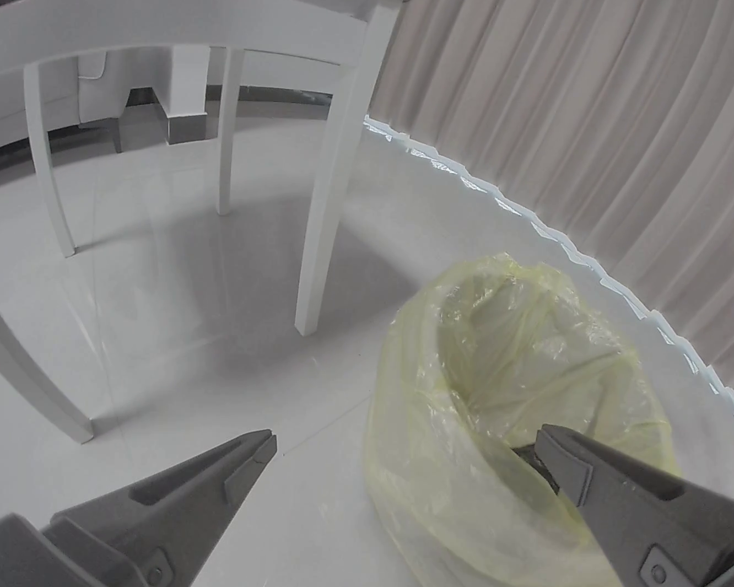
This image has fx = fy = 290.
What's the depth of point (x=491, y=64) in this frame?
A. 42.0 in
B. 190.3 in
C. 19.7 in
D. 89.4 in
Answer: A
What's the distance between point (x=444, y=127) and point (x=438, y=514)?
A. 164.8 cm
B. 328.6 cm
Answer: A
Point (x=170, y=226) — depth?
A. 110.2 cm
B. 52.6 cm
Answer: B
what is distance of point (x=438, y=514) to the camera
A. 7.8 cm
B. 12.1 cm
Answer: B
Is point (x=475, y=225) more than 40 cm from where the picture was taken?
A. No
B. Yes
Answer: B
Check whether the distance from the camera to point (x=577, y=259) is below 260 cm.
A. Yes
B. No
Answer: A
